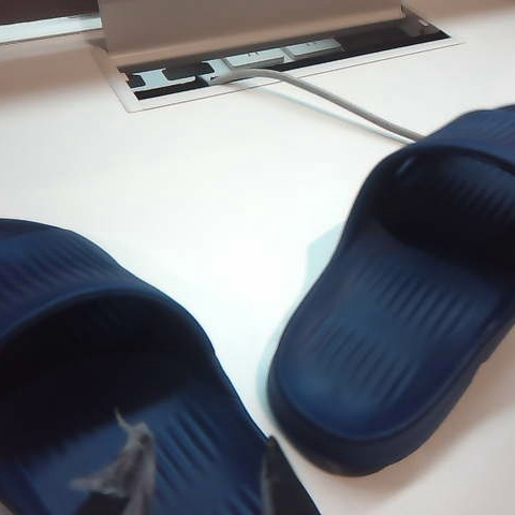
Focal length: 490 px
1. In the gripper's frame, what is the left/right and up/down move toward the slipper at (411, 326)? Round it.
9 centimeters right and 8 centimeters down
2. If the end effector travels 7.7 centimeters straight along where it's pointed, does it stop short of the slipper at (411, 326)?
yes
